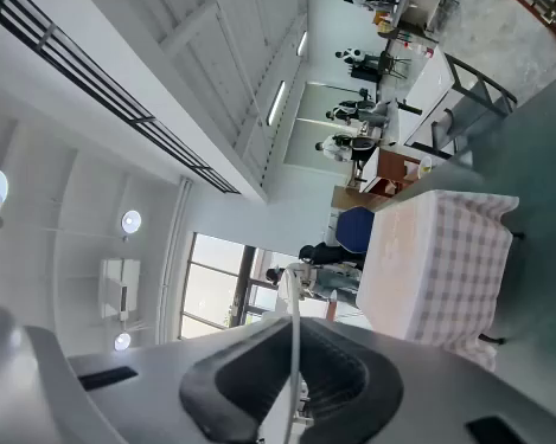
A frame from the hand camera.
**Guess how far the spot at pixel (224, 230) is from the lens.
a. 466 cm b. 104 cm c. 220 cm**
a

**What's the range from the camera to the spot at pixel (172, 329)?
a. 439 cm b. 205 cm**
a

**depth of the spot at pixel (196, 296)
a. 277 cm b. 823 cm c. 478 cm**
c

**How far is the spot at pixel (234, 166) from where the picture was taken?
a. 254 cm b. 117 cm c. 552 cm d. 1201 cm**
a

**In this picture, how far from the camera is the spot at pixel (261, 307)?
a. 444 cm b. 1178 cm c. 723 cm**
a

